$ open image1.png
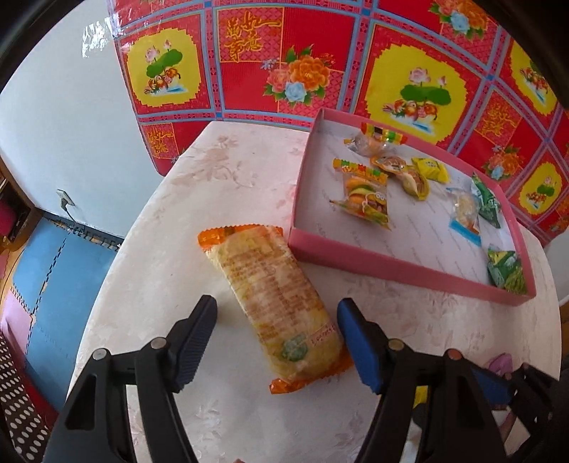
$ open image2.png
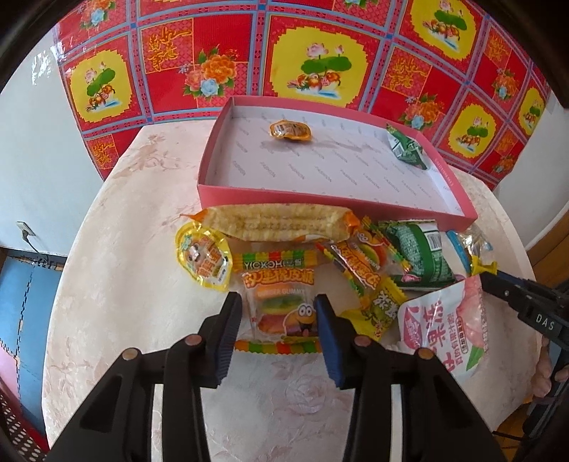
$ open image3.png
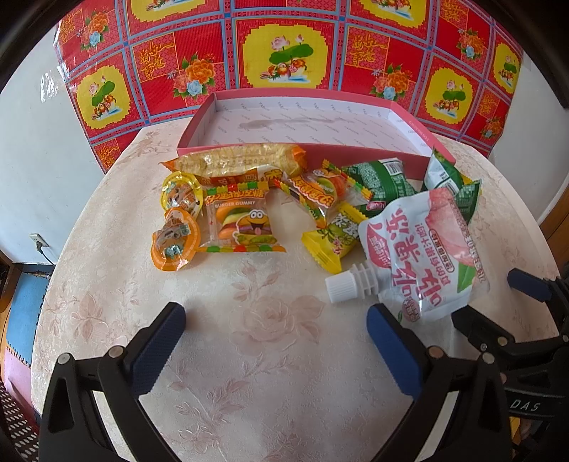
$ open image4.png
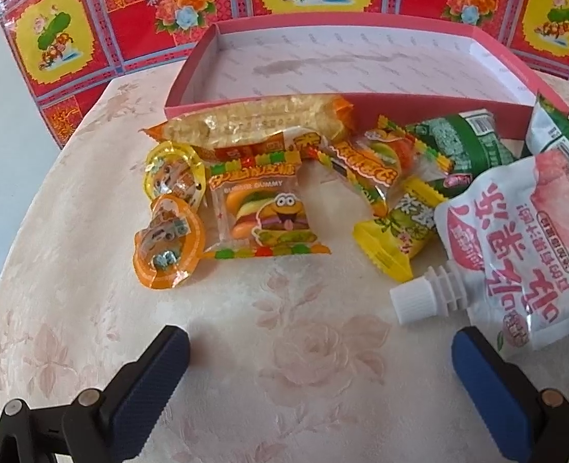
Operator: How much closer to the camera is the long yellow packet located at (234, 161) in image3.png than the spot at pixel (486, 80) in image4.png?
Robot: 3.5 inches
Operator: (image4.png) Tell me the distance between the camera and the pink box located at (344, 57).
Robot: 9.7 inches
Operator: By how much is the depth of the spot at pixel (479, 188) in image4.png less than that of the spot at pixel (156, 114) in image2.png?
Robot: 4.9 inches
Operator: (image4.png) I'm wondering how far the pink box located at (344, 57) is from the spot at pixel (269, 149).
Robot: 6.5 inches
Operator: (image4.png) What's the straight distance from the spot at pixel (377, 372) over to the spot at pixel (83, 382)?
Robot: 4.8 inches
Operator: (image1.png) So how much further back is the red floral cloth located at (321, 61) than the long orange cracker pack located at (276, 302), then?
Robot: 1.9 inches
